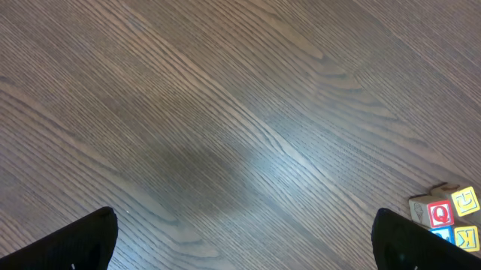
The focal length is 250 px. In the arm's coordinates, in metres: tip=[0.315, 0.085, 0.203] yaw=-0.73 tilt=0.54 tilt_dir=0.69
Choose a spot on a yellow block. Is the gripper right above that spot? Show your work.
Yellow block: pixel (467, 236)
Where the gripper would land: (225, 175)
Error right in the image ≈ 0.293 m
Error up in the image ≈ -0.069 m
Image right, in the arm's axes = (cos(yaw), sin(yaw)) = (cos(-0.73), sin(-0.73)) = (0.745, -0.667)
Image up, in the arm's axes = (-sin(yaw), cos(yaw)) = (0.667, 0.745)
Move = error right * image right + error up * image up = 0.293 * (0.745, -0.667) + (-0.069) * (0.667, 0.745) = (0.172, -0.247) m
Target = tip + move = (0.315, 0.085) + (0.172, -0.247) = (0.487, -0.162) m
Length of the move = sqrt(0.172^2 + (-0.247)^2) = 0.301 m
Lined up (within 0.02 m)? 0.301 >= 0.02, so no
